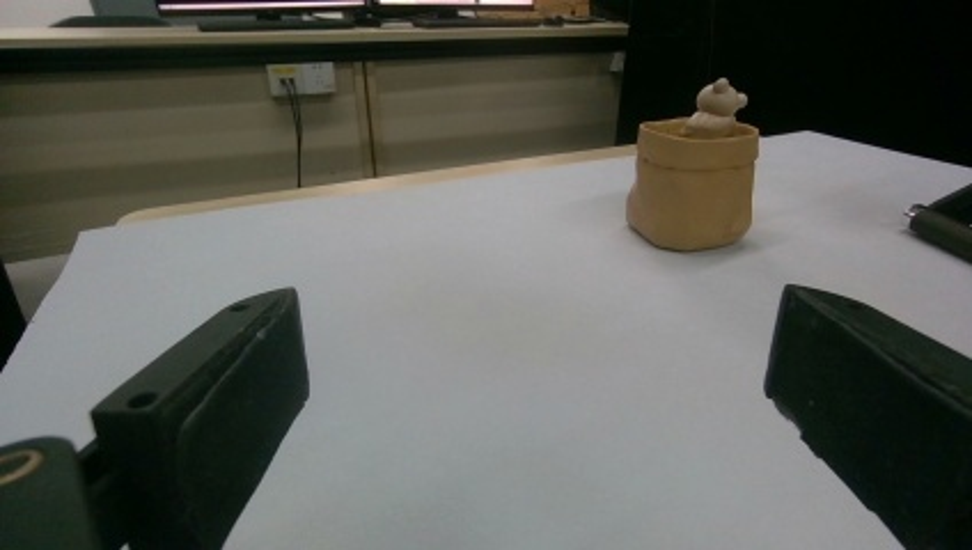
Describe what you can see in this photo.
Two dark gripper jaws reach in from the left and right over a table with a white top. A tan fabric-like container with a small pale animal figure poking out of it stands towards the back, and part of a dark object is at the right edge. Behind the table are a wall socket with cables and a desk with screens on it.
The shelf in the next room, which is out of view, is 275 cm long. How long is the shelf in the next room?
275 cm
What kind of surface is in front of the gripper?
A table with a plain white top
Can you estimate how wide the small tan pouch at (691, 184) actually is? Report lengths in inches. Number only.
3.0
